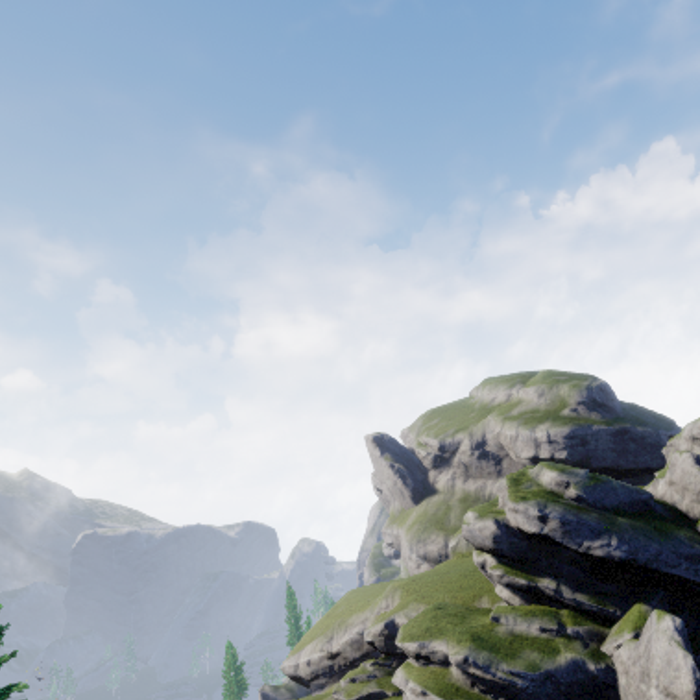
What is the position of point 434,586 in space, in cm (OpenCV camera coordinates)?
(765, 2103, 4958)

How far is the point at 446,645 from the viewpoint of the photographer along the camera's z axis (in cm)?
3721

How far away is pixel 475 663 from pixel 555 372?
156 feet

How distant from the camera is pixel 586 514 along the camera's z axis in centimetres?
3687

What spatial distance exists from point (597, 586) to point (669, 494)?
925 centimetres

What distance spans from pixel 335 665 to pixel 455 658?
2116cm

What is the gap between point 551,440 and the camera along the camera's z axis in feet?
200

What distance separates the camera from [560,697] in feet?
106

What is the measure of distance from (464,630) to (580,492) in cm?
1240

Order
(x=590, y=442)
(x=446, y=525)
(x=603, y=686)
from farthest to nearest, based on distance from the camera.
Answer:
(x=446, y=525), (x=590, y=442), (x=603, y=686)

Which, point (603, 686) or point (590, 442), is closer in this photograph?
point (603, 686)

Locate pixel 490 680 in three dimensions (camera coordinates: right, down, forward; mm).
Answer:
(8748, 20639, 33811)

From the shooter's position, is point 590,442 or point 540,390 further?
point 540,390

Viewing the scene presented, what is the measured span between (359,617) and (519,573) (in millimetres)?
19879

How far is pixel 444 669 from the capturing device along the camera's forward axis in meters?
36.6

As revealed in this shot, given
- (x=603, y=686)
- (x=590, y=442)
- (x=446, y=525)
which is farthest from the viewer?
(x=446, y=525)

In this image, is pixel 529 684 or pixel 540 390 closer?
pixel 529 684

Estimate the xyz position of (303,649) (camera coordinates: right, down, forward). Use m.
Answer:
(-4.26, 29.69, 56.67)

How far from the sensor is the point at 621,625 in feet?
111

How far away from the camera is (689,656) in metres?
26.3

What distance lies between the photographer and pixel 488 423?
235 feet

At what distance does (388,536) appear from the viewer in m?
77.5

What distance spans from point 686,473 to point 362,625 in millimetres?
31297
